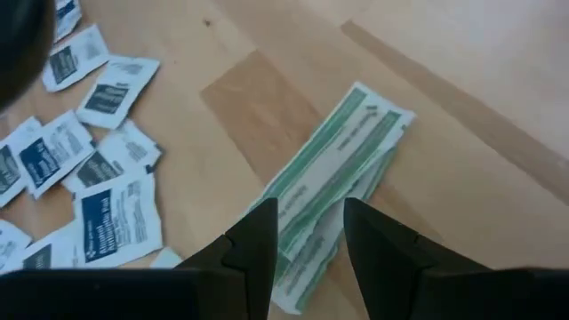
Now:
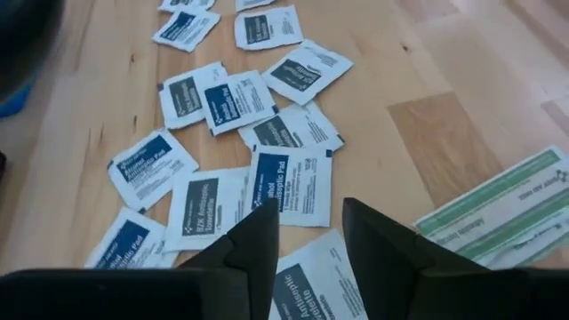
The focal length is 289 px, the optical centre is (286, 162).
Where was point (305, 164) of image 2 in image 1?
[128, 191]
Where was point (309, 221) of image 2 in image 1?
[146, 249]
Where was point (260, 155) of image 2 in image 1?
[83, 200]
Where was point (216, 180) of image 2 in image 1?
[49, 246]
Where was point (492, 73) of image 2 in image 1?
[291, 13]
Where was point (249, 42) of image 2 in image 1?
[58, 82]
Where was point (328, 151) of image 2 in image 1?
[147, 167]
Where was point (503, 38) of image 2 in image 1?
out of view
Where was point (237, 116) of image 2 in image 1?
[57, 167]
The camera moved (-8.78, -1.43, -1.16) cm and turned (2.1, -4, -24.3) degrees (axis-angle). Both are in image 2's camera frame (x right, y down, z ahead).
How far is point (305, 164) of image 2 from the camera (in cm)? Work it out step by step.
Same point in image 1: (128, 191)
Lens distortion: small
Corrected for the turn = (128, 191) rotated by (-2.1, 4, 24.3) degrees = (153, 139)
Shift in x = 153 - 305 = -152 px
Pixels from centre = 153 - 286 = -133 px
Depth = (focal length * move right - pixels from centre * move ahead) / shift = (289 * (-8.78) - (-133) * (-1.16)) / (-152) = (-2537.42 - 154.28) / (-152) = -2691.7 / (-152) = 17.7 cm
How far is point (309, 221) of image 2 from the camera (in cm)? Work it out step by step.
Same point in image 1: (146, 249)
Lens distortion: small
Corrected for the turn = (146, 249) rotated by (-2.1, 4, 24.3) degrees = (144, 197)
Shift in x = 144 - 309 = -165 px
Pixels from centre = 144 - 286 = -142 px
Depth = (focal length * move right - pixels from centre * move ahead) / shift = (289 * (-8.78) - (-142) * (-1.16)) / (-165) = (-2537.42 - 164.72) / (-165) = -2702.14 / (-165) = 16.4 cm
